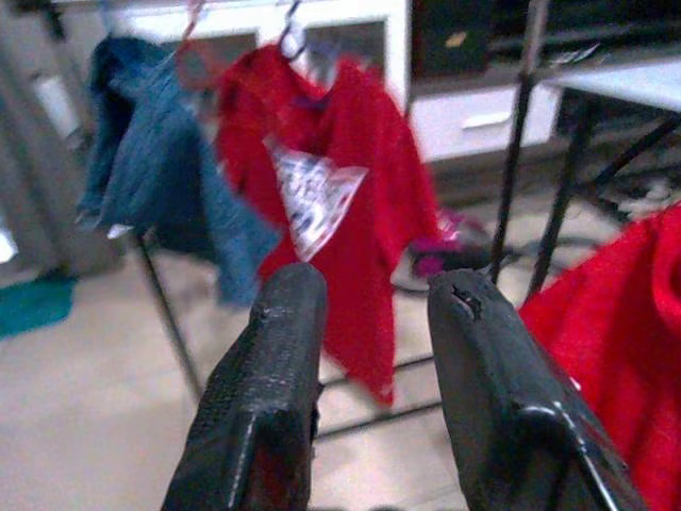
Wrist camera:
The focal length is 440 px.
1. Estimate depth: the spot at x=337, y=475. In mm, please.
Around 916 millimeters
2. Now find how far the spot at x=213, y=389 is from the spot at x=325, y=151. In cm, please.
Around 65.3 centimeters
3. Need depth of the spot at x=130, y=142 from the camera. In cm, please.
Around 53.7 centimeters
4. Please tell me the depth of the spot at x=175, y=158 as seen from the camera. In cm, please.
Around 55.1 centimeters
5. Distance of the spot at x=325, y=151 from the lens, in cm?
Around 69.0 centimeters
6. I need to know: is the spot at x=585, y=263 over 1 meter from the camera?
No
